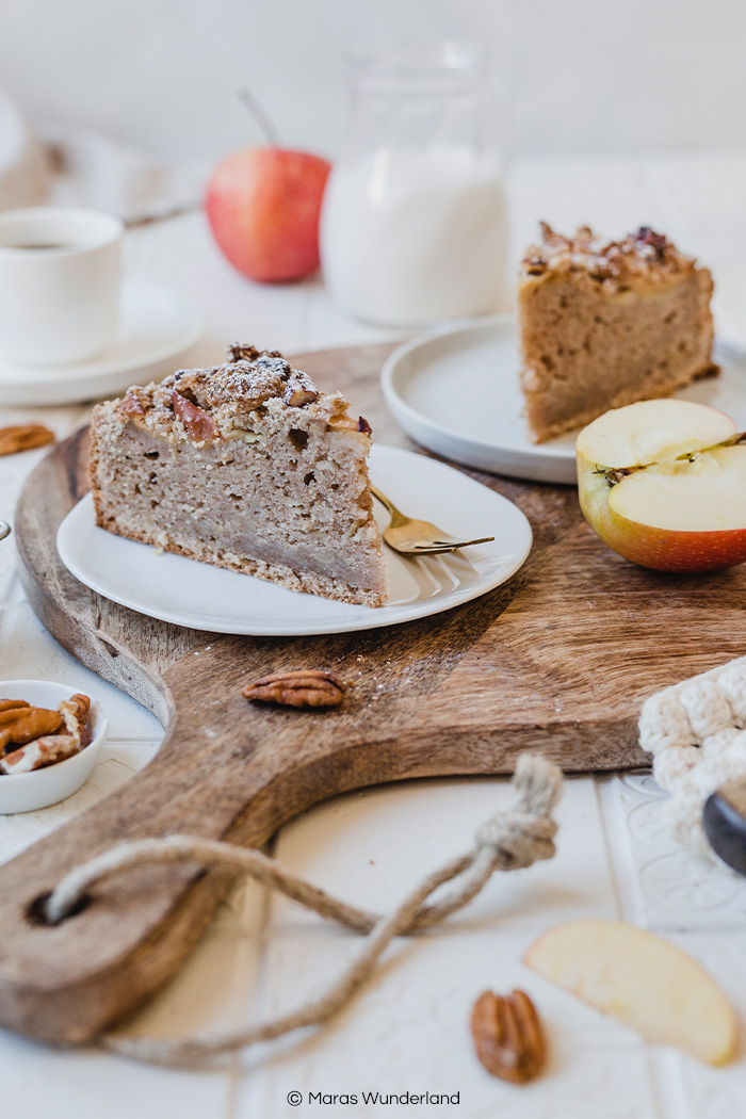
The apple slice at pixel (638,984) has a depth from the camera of 18.7 inches.
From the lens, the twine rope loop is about 19.2 inches away.
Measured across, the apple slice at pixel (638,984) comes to 1.0 inches.
